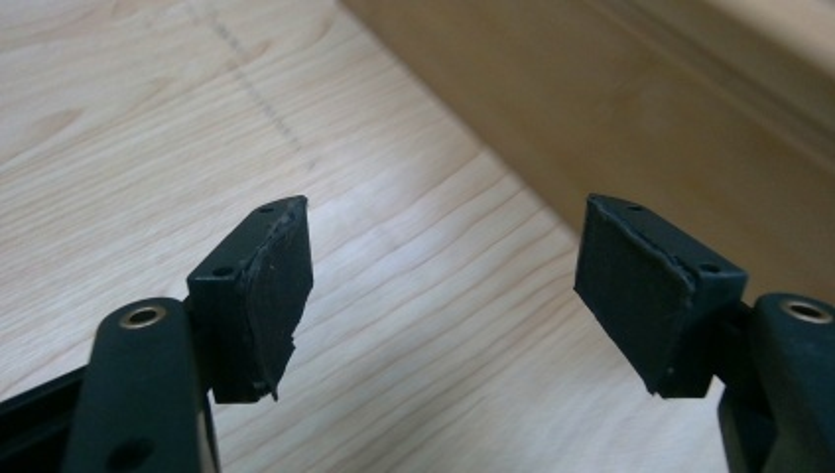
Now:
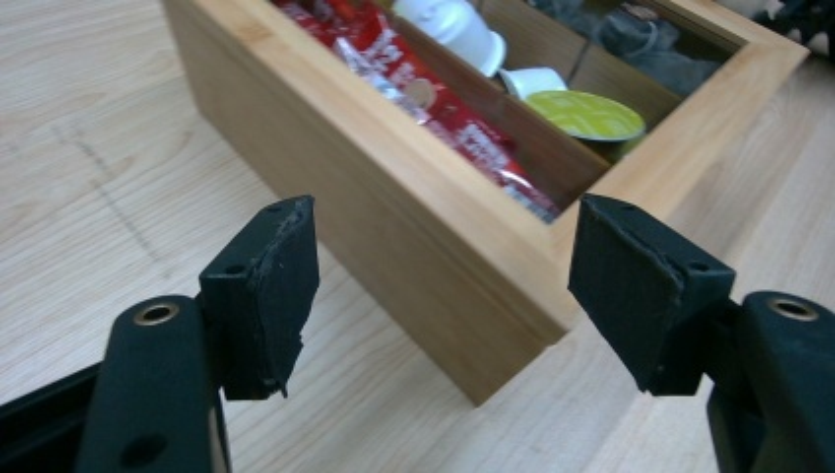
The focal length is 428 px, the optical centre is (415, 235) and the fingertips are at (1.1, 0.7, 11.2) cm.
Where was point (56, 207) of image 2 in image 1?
[191, 86]
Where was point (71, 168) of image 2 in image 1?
[207, 47]
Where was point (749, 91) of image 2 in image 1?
out of view
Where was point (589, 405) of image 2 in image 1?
out of view
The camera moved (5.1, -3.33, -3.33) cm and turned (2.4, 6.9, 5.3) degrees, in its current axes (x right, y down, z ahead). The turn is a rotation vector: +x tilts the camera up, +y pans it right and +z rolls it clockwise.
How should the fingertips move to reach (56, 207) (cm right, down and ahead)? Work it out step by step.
Same point in image 1: (191, 86)
Lens distortion: small
Without the rotation = (191, 86) rotated by (-2.4, -6.9, -5.3) degrees = (111, 120)
Shift in y = 120 - 207 = -87 px
Pixels from centre = 120 - 235 = -115 px
Depth = (focal length * move down - pixels from centre * move ahead) / shift = (428 * (-3.33) - (-115) * (-3.33)) / (-87) = (-1425.24 - 382.95) / (-87) = -1808.19 / (-87) = 20.8 cm
Right of the camera ≈ -17.7 cm
Down from the camera ≈ -1.4 cm
Offset = (right, down, depth) - fingertips = (-17.7, -1.4, 20.8) - (1.1, 0.7, 11.2) = (-18.8, -2.1, 9.6) cm
Between the fingers? no
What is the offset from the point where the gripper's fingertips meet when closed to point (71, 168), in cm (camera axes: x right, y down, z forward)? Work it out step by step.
Same point in image 1: (207, 47)
Lens distortion: small
Without the rotation = (207, 47) rotated by (-2.4, -6.9, -5.3) degrees = (126, 79)
Shift in y = 79 - 168 = -89 px
Pixels from centre = 79 - 235 = -156 px
Depth = (focal length * move down - pixels from centre * move ahead) / shift = (428 * (-3.33) - (-156) * (-3.33)) / (-89) = (-1425.24 - 519.48) / (-89) = -1944.72 / (-89) = 21.9 cm
Right of the camera ≈ -17.8 cm
Down from the camera ≈ -3.5 cm
Offset = (right, down, depth) - fingertips = (-17.8, -3.5, 21.9) - (1.1, 0.7, 11.2) = (-18.9, -4.2, 10.7) cm
Between the fingers? no
